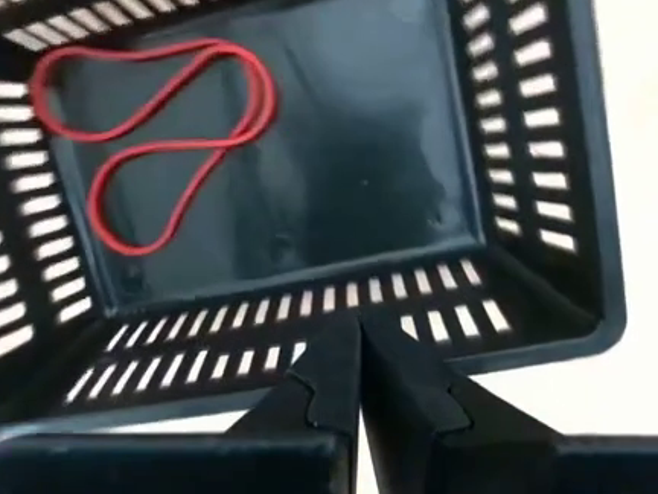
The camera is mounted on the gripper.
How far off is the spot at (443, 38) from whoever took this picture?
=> That's 151 mm.
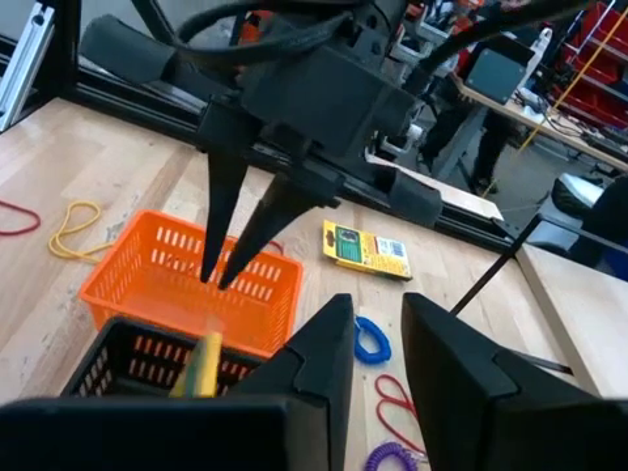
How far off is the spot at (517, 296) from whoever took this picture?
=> That's 615 mm.
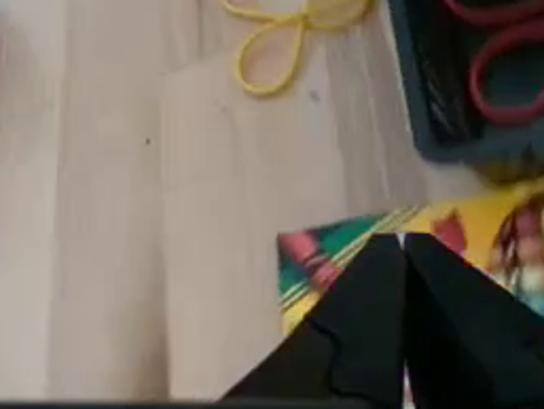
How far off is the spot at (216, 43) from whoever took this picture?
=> That's 276 mm.
